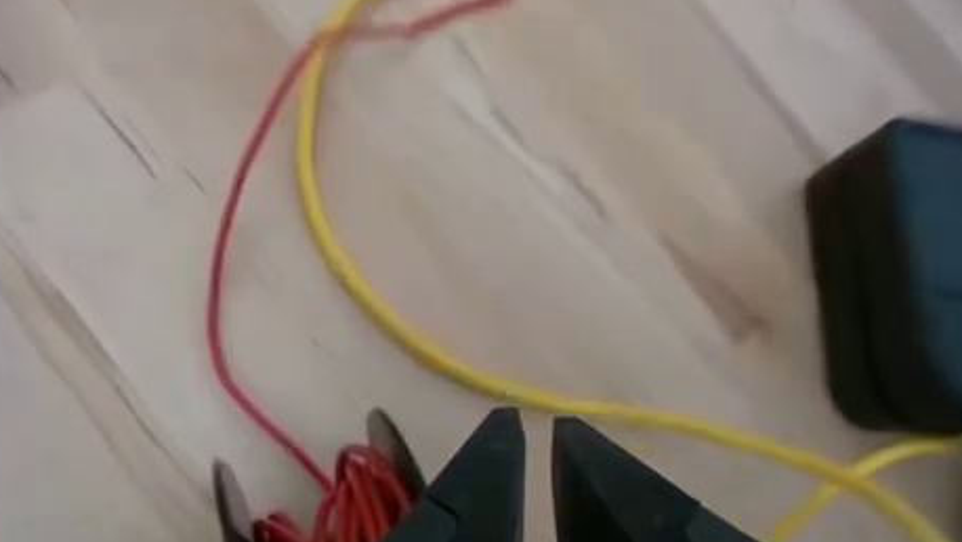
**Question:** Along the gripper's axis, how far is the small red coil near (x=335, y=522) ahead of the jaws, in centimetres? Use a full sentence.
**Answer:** The approach depth from the fingertips to the small red coil near (x=335, y=522) is about 2 centimetres.

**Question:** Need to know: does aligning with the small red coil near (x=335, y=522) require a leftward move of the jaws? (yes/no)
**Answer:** yes

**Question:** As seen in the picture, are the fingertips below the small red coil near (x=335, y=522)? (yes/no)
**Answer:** No.

